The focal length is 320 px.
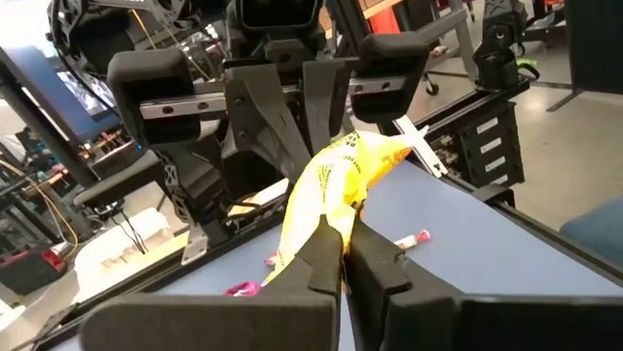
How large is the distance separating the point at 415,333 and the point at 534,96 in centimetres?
262.0

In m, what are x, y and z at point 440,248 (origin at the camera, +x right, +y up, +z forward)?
(0.146, -0.080, 0.363)

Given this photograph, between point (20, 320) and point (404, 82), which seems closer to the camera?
point (404, 82)

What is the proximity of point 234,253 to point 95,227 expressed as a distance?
178.19 inches

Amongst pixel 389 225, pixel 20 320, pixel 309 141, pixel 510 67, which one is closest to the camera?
pixel 309 141

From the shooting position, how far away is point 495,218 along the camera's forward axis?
14.28 inches

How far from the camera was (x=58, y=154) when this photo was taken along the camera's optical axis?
35.59 inches

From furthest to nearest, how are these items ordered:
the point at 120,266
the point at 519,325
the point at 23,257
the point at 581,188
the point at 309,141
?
1. the point at 23,257
2. the point at 120,266
3. the point at 581,188
4. the point at 309,141
5. the point at 519,325

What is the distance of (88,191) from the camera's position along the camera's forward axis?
0.927 meters

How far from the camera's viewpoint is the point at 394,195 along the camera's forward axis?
0.492 metres

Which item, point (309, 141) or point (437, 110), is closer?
point (309, 141)

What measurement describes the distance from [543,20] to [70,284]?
195.25 inches

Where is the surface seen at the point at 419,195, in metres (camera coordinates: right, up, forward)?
(0.155, -0.025, 0.465)

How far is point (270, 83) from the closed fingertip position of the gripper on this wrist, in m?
0.099

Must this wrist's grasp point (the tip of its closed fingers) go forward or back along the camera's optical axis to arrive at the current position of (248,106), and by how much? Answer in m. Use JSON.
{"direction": "forward", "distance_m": 0.069}

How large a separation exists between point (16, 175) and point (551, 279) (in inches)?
192.31

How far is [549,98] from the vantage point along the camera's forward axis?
2011 millimetres

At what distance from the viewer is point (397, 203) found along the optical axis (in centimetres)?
47.2

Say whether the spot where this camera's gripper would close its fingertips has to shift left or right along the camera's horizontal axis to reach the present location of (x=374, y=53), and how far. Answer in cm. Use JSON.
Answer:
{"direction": "right", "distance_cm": 2.8}

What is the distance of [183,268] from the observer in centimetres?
55.6

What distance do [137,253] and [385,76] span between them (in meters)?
1.722

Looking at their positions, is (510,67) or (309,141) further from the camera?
(510,67)

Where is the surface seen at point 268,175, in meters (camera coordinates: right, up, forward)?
(-0.119, 0.009, 0.825)

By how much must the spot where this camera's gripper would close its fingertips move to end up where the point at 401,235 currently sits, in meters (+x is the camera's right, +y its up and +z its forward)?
(0.103, -0.055, 0.299)

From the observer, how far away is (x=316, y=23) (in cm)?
19.3

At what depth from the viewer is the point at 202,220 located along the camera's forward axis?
546 millimetres

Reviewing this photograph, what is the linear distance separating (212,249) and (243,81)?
45.8 centimetres
